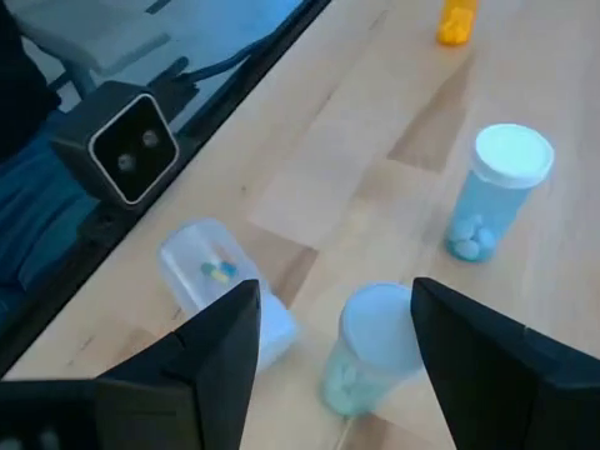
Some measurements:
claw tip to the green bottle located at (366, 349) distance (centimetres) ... 1.5
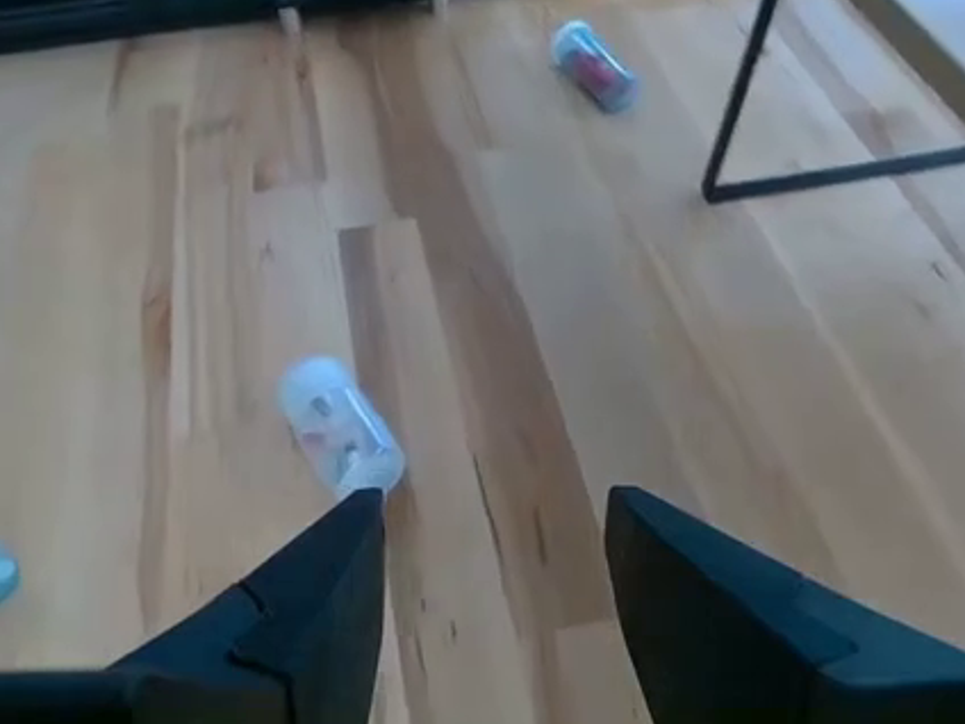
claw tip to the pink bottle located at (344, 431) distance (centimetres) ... 20.9
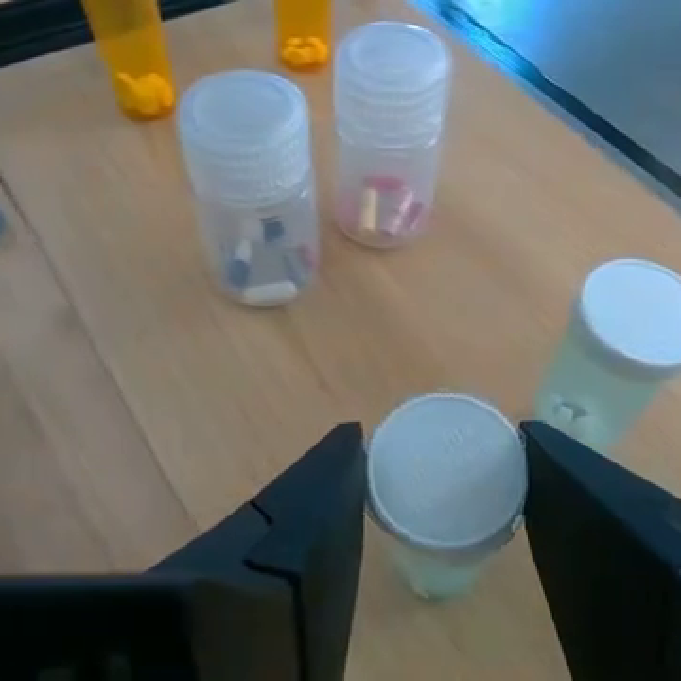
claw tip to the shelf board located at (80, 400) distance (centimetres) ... 28.0
